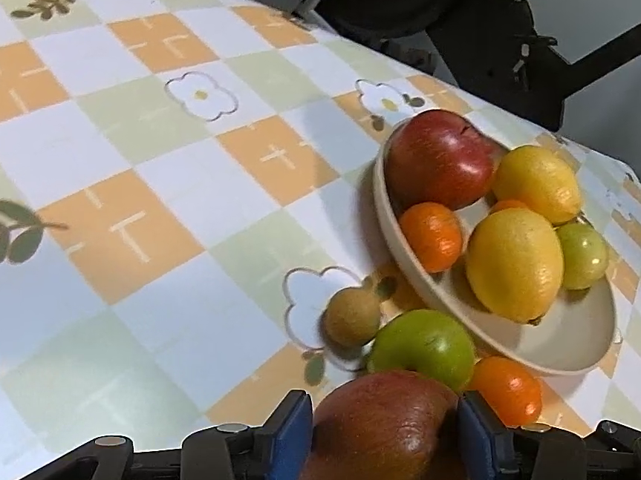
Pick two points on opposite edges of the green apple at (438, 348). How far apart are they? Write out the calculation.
Actual size ≈ 4.6 cm
Edges: (375, 334), (477, 358)
Size in pixels = sqrt((477 - 375)^2 + (358 - 334)^2) = 105 px
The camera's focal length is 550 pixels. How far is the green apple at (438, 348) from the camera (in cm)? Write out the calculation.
Distance from the camera = focal length * actual size / size in pixels = 550 * 4.6 / 105 = 24.1 cm
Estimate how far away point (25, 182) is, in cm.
19.6
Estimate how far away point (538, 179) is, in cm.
35.4
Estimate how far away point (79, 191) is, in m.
0.211
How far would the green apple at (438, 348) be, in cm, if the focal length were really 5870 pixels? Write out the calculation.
Distance from the camera = focal length * actual size / size in pixels = 5870 * 4.6 / 105 = 257.2 cm
